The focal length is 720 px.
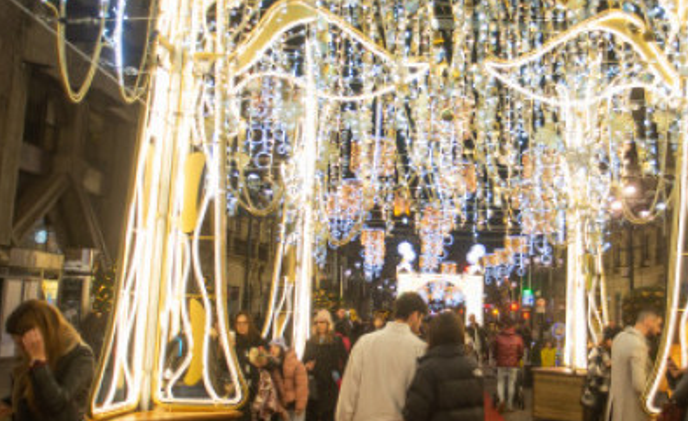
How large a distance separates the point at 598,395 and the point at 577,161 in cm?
409

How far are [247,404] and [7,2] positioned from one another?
43.0ft

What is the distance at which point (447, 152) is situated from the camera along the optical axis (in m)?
16.1

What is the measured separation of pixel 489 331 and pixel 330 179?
8017mm

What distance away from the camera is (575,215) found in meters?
12.3

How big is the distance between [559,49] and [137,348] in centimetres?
925

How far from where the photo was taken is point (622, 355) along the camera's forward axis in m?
6.84

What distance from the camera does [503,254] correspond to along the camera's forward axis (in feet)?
104

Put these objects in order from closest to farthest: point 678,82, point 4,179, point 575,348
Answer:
point 678,82
point 575,348
point 4,179

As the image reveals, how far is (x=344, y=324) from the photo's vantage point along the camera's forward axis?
41.5 ft

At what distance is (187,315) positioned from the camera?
6.37 metres

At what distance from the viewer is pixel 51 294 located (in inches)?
854

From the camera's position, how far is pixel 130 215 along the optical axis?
6139 millimetres

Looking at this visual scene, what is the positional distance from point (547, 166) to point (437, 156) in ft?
10.7

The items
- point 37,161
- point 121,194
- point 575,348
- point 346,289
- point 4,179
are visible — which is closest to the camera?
point 575,348

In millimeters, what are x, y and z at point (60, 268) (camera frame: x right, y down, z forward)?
(-7778, 1584, 21701)

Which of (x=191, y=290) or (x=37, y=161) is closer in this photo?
(x=191, y=290)

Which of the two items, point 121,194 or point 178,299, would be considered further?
point 121,194

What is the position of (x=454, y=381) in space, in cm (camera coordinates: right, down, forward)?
(70, 107, 449)

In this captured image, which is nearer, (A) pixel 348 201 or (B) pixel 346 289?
(A) pixel 348 201

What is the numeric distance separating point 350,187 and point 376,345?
49.0ft

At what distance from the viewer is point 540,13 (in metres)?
14.4

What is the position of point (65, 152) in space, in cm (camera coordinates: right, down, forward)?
(-774, -167, 2186)
